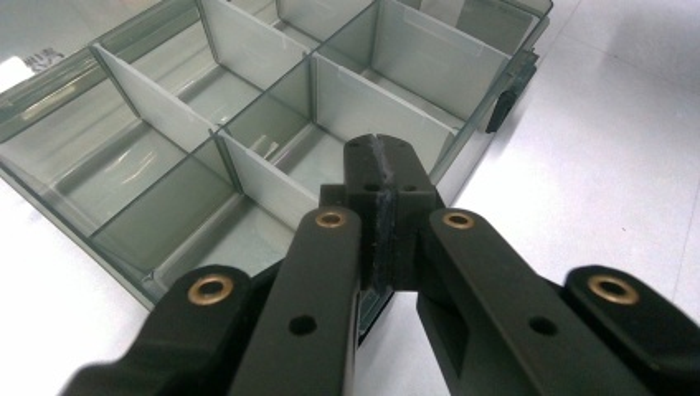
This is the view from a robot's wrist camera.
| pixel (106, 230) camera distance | 99 mm. |
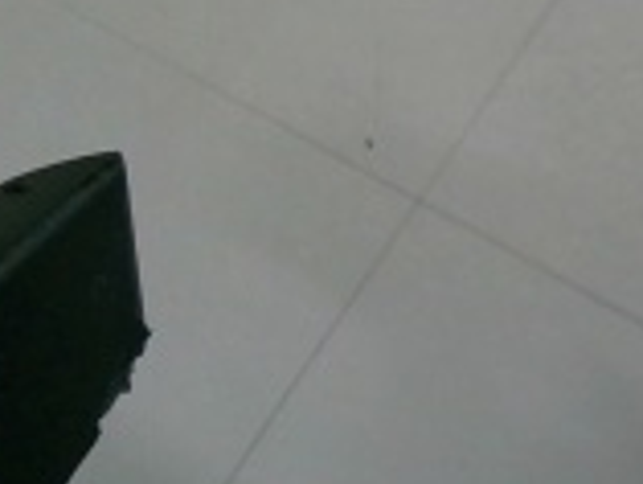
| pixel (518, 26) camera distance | 194 mm. |
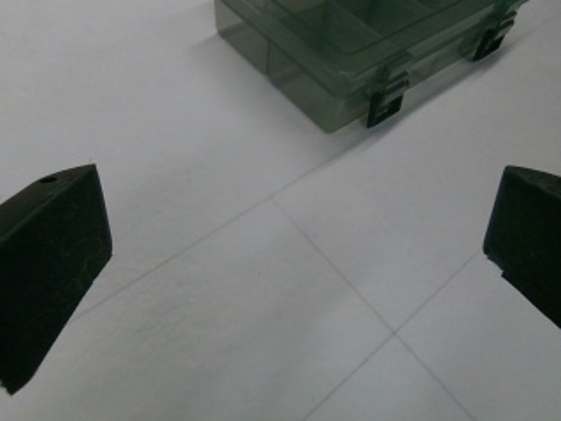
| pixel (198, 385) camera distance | 157 mm. |
